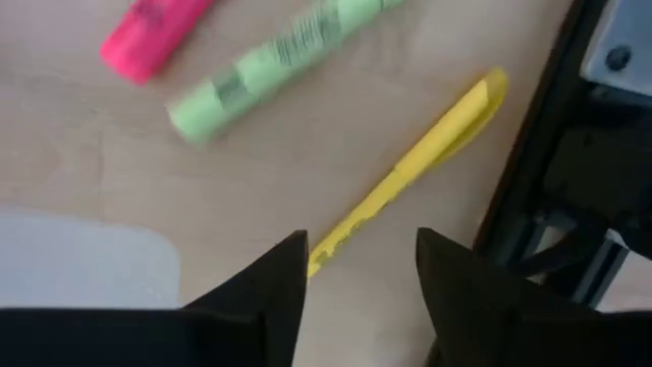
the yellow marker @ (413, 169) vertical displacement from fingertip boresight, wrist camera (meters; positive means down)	-0.011
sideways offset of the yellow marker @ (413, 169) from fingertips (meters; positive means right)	0.027
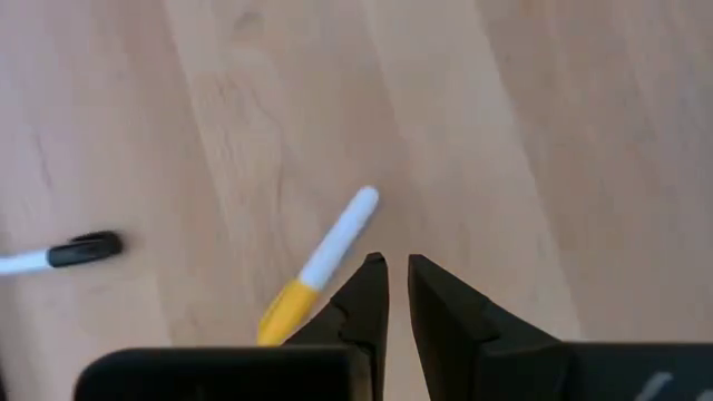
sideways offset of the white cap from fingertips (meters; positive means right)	-0.028
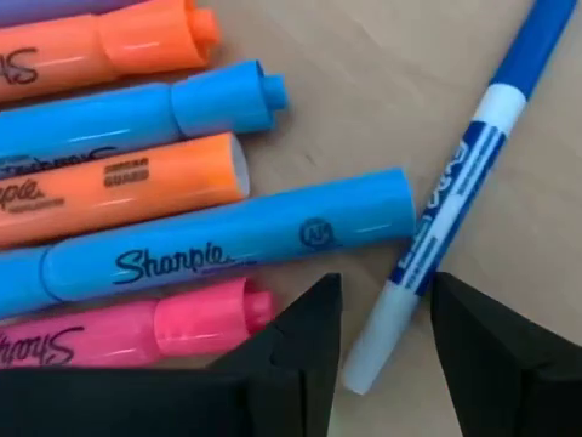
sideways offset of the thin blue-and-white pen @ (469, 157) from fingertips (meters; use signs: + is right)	0.021
